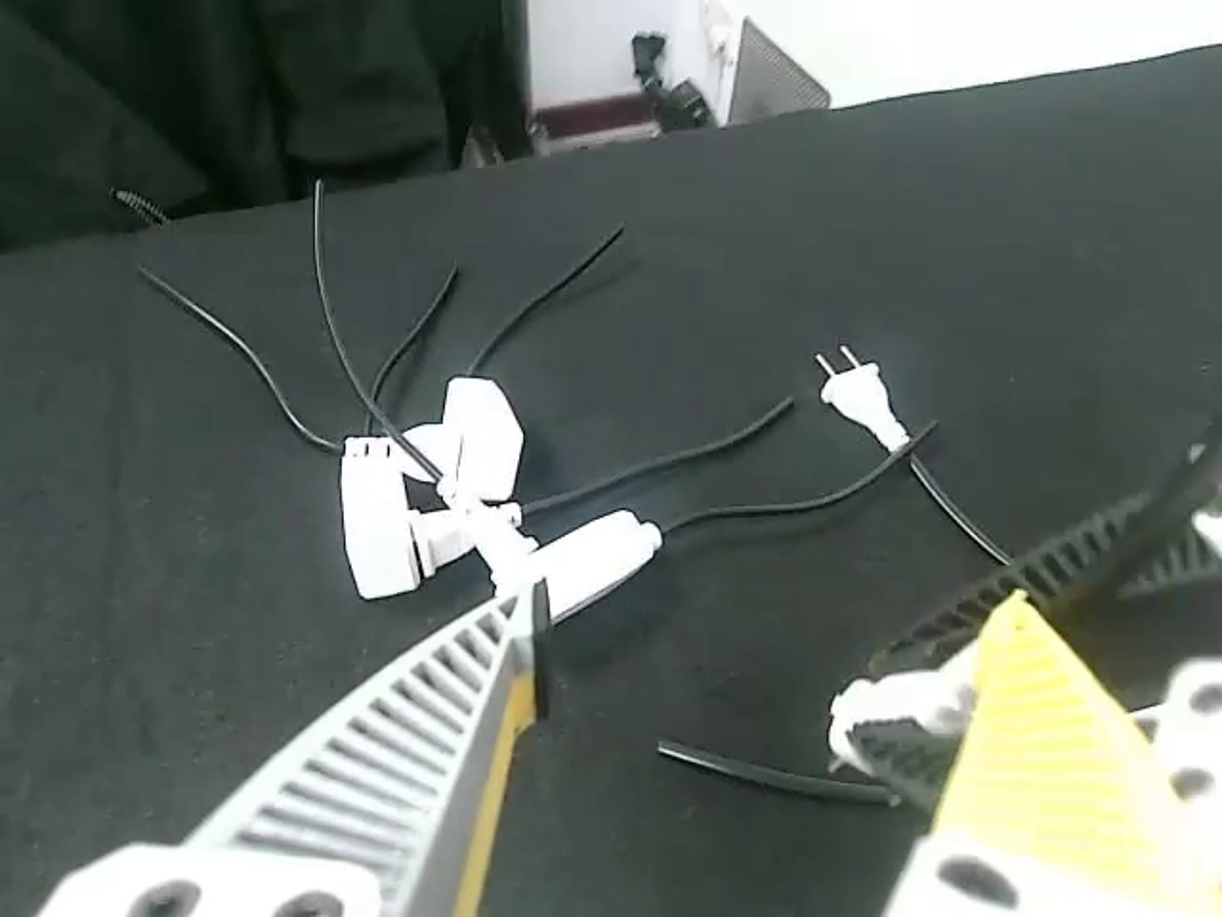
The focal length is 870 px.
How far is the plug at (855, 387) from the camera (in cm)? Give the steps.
True span ≈ 4.4 cm
Endpoints: (815, 355), (897, 420)
Span in the image = √((897 − 815)² + (420 − 355)²) = 105 px
Distance = focal length × true span ÷ span in the image = 870 × 4.4 ÷ 105 = 36.5 cm
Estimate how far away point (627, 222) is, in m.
0.417
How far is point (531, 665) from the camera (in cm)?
11.0
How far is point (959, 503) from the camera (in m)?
0.314
